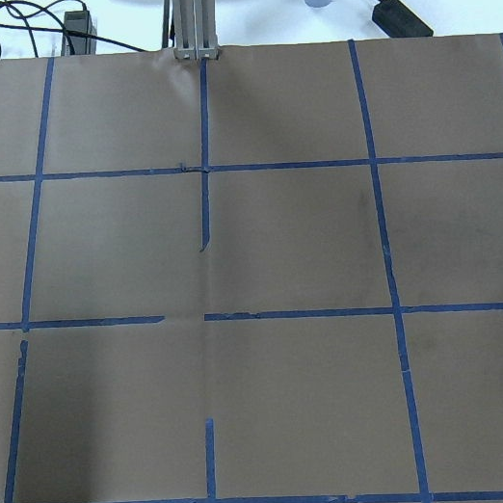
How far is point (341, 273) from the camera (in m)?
0.902
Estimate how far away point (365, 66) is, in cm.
104.4
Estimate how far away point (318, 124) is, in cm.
99.9
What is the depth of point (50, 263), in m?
0.934
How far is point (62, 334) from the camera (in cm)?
88.4
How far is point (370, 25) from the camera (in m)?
1.178
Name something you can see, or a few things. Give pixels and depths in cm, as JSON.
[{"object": "aluminium frame post", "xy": [195, 24], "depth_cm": 100.3}]
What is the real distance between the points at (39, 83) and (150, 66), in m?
0.178
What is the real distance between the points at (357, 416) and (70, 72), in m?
0.700
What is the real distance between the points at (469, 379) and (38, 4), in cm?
99.4
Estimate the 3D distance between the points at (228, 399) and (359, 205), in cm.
33.9
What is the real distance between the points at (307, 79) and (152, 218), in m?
0.341
